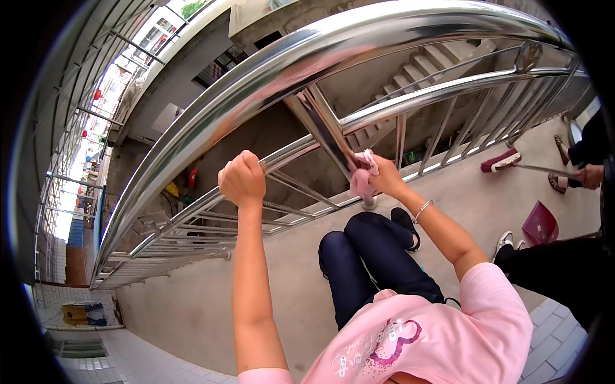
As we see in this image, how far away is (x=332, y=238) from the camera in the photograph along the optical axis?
24.84 inches

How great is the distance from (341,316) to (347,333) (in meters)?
0.295

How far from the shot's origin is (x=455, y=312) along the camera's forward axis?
0.641 ft

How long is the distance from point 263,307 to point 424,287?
1.496 ft

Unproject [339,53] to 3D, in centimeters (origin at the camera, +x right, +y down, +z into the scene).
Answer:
(2.4, -14.9, 15.4)

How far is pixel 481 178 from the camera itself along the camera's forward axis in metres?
0.759

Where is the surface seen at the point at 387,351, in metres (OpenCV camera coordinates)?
(0.098, 0.203, 0.202)

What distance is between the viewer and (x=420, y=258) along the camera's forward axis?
0.848 metres

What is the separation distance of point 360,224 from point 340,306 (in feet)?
0.876

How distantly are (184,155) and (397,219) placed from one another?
0.921 meters

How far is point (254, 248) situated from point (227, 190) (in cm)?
12.0

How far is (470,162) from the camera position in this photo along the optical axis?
84.3 cm

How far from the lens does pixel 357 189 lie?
1.614ft

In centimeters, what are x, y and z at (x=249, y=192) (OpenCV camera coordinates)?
(-11.5, -2.1, 33.2)

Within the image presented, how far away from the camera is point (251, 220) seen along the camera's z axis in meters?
0.328

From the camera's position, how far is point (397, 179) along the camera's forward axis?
41.2cm

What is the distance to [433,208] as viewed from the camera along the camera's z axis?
36.2 centimetres

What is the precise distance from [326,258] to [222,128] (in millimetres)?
514
